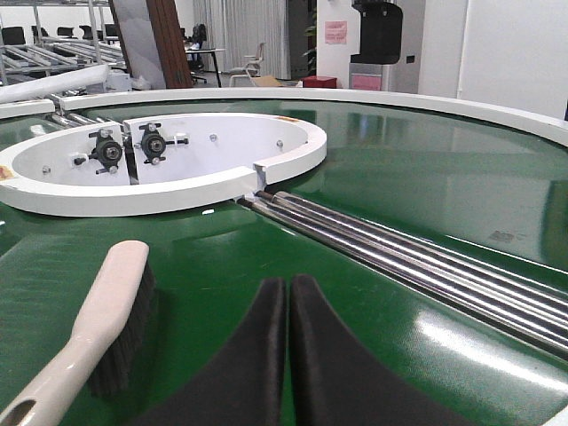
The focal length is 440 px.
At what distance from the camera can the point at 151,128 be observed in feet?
3.64

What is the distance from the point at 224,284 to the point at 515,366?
0.888 ft

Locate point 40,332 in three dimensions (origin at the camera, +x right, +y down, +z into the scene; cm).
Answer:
(-21.8, 12.1, 39.6)

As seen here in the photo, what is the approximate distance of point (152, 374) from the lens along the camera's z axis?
0.34 m

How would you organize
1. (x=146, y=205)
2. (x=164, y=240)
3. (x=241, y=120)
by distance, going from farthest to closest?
(x=241, y=120)
(x=146, y=205)
(x=164, y=240)

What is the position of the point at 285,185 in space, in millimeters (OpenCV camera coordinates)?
(2, -21, 758)

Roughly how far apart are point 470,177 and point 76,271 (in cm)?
62.5

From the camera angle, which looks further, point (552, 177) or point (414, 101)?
point (414, 101)

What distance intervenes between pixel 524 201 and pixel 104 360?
1.978 ft

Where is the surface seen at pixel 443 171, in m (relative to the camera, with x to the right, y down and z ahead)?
(0.289, -0.046, 0.801)

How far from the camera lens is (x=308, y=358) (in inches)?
3.24

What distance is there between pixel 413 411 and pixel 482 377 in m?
0.31

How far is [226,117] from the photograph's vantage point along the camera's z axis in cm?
115.1

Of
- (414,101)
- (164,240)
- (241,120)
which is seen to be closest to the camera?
(164,240)

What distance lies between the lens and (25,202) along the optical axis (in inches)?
25.10

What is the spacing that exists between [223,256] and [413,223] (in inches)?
10.32

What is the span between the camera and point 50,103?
1.43 metres

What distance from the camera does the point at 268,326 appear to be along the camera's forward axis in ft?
0.31

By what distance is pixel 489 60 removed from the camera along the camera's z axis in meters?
3.27

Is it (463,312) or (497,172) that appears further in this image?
(497,172)

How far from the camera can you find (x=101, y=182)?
1043 millimetres

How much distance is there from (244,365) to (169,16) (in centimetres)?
210.8

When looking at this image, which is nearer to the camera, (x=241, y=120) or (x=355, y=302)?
(x=355, y=302)
